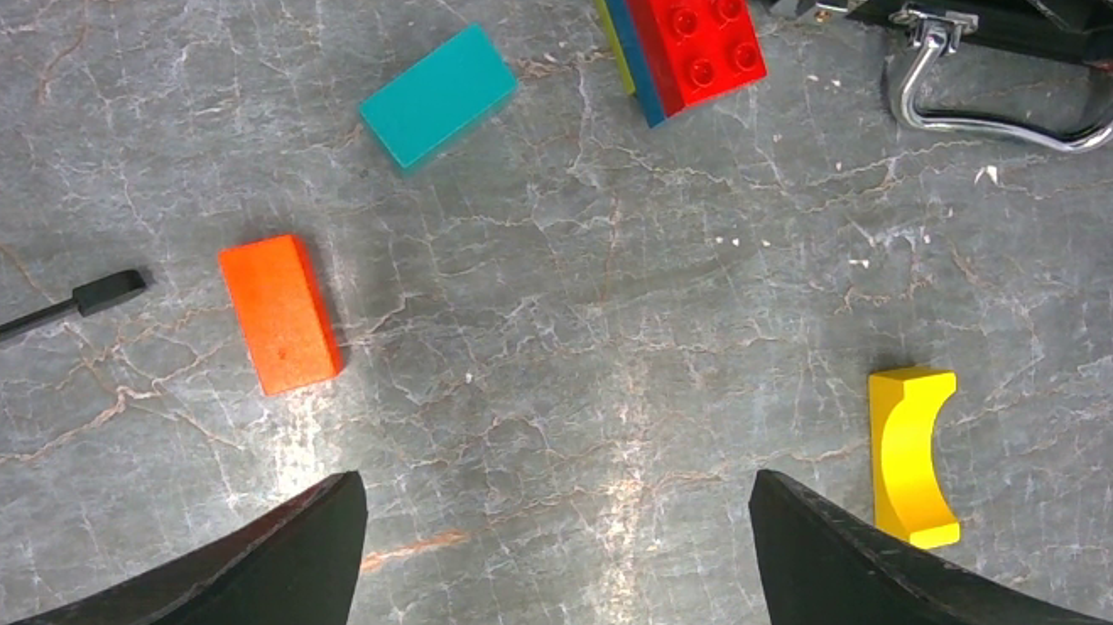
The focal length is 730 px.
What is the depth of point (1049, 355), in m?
0.341
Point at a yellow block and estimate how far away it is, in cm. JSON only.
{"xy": [911, 392], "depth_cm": 30.3}
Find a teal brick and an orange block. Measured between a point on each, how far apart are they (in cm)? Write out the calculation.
Teal brick: at (453, 88), depth: about 24.7 cm
Orange block: at (269, 274), depth: about 24.4 cm
Offset across the image: about 8.8 cm
Depth offset = 24.7 - 24.4 = 0.3 cm
Straight-line distance = sqrt(offset across the image^2 + depth offset^2) = sqrt(8.8^2 + 0.3^2) = 8.8 cm
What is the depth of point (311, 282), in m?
0.253
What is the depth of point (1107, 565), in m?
0.366
